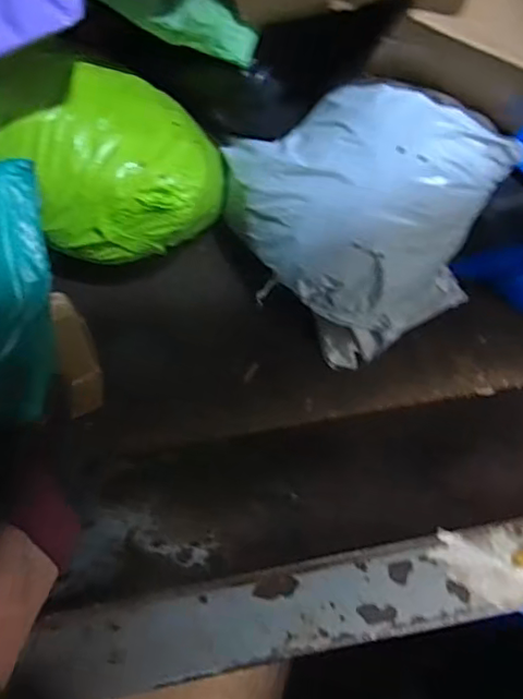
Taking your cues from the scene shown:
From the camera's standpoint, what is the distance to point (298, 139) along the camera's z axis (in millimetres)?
661

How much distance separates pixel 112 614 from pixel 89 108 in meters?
0.483

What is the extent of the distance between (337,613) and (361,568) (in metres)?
0.045

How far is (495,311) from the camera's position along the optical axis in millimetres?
841

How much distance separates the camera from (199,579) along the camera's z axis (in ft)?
1.730

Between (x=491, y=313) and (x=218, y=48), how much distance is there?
1.568 feet

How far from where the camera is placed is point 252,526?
575 mm

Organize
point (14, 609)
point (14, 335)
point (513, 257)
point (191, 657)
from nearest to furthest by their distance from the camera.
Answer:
1. point (14, 609)
2. point (191, 657)
3. point (14, 335)
4. point (513, 257)

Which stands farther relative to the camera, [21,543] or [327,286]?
[327,286]

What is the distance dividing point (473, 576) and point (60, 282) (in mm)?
542

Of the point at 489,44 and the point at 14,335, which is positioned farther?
the point at 14,335

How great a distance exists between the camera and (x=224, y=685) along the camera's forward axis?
1.186m

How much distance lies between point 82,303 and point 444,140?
0.435 m

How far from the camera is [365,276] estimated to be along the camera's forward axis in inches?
25.00

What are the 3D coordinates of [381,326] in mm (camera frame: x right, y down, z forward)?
(125, -24, 679)

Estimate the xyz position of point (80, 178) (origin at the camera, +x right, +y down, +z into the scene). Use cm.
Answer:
(-18.8, -17.6, 62.3)

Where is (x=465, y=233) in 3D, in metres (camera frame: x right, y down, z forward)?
(0.203, -0.117, 0.658)

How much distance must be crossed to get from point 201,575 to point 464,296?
0.503 meters

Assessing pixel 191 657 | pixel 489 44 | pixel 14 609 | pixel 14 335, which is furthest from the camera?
pixel 14 335

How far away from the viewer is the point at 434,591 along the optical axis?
55.0 cm

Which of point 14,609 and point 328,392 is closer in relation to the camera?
point 14,609

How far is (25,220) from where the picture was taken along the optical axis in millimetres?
617

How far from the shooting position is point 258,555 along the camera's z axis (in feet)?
1.793
